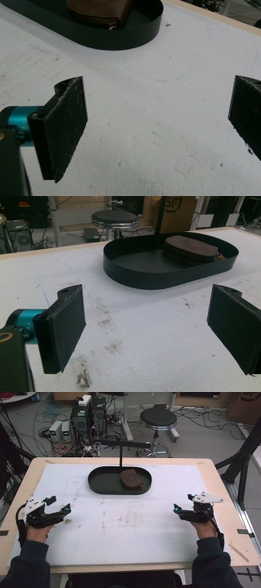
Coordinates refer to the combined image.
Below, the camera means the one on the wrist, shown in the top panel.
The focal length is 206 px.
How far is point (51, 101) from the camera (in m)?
0.082
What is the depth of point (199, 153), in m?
0.180
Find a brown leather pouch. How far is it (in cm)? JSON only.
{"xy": [100, 3], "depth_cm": 29.2}
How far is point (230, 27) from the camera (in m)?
0.341
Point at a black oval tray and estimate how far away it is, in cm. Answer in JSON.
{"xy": [130, 33], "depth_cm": 25.6}
